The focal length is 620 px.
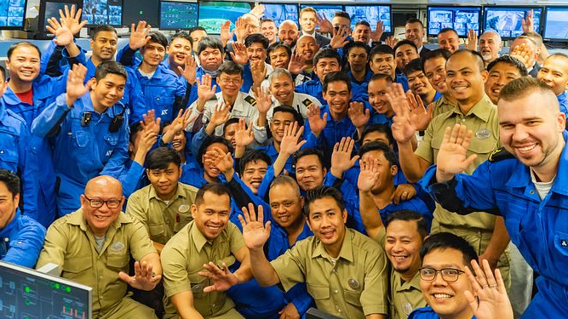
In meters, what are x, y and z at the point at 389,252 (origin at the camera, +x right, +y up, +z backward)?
(0.47, -0.41, -2.75)

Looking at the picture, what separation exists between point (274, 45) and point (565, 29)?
13.4 ft

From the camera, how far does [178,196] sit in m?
3.74

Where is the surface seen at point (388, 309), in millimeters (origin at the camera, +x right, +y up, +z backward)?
(485, -694, -2875)

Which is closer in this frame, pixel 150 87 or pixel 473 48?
pixel 150 87

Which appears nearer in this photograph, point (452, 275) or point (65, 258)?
point (452, 275)

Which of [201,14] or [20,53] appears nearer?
[20,53]

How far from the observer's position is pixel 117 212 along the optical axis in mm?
3090

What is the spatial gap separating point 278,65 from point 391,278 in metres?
3.03

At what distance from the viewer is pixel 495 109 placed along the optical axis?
9.97ft

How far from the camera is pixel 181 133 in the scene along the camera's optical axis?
4544 mm

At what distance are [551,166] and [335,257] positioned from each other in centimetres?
130

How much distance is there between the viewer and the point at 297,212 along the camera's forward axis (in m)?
3.40

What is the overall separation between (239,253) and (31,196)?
1.40 metres

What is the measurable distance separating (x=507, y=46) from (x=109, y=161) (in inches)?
260

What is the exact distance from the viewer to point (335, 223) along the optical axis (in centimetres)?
298

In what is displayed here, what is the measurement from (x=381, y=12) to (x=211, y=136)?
16.3 feet

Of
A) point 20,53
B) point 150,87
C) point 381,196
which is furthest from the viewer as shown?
point 150,87

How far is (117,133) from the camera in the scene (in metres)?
4.08

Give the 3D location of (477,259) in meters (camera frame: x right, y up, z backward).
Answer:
(0.75, -0.39, -2.42)

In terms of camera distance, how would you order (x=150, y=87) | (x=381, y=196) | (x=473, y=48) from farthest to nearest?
(x=473, y=48) → (x=150, y=87) → (x=381, y=196)

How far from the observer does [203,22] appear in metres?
8.77

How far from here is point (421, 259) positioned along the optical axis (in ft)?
8.53
